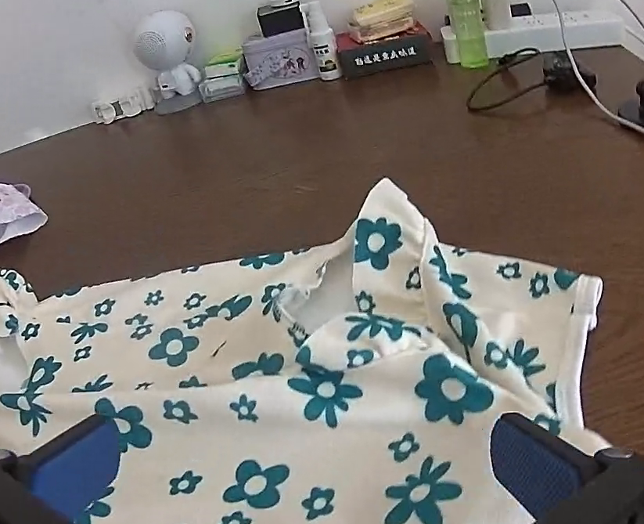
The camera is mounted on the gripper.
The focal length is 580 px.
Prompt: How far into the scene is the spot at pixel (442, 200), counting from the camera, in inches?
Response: Approximately 15.2 in.

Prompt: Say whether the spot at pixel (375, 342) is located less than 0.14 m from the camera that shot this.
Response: Nope.

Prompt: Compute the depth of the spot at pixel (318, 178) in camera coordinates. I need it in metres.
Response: Maybe 0.456 m.

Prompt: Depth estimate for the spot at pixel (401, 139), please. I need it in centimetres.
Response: 48.2 cm, roughly.

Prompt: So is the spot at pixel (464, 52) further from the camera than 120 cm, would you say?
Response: Nope.

